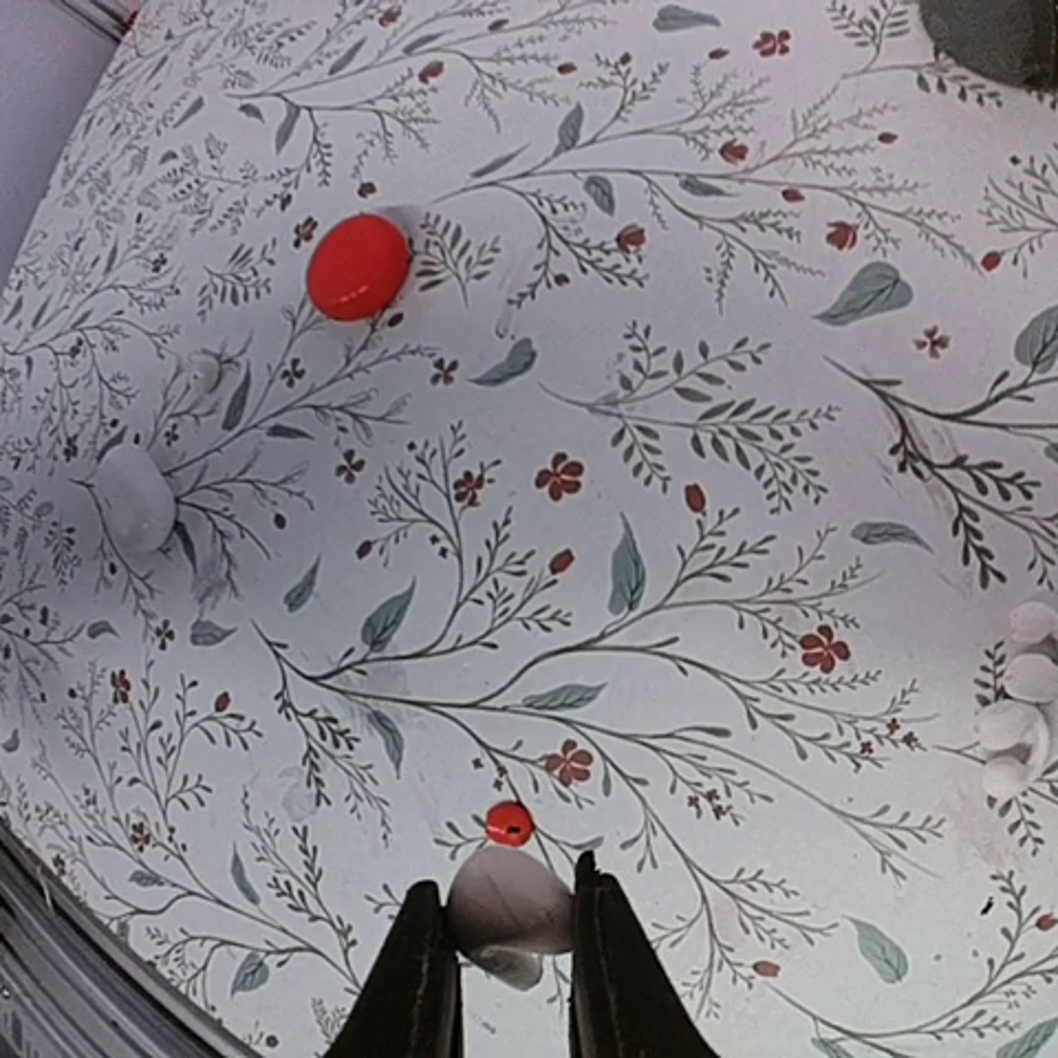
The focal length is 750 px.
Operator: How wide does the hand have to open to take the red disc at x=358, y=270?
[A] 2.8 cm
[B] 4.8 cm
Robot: [B] 4.8 cm
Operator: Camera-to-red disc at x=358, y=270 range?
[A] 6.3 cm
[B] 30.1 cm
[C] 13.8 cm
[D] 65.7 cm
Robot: [B] 30.1 cm
